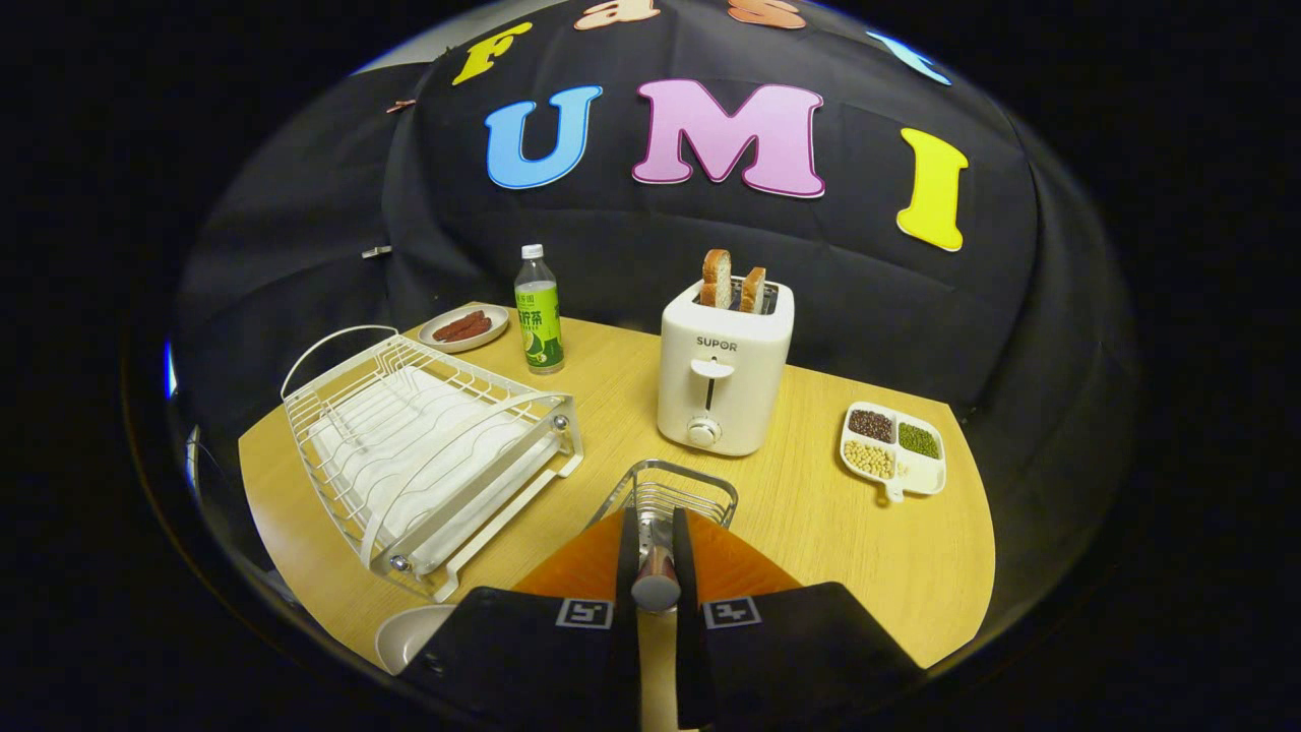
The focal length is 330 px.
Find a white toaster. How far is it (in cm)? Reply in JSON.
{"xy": [725, 347], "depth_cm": 27.5}
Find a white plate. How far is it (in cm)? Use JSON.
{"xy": [494, 313], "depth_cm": 65.9}
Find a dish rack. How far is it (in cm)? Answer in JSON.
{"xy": [427, 435], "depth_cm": 33.6}
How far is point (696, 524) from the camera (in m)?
0.12
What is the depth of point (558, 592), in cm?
7.2
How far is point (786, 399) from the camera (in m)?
0.45
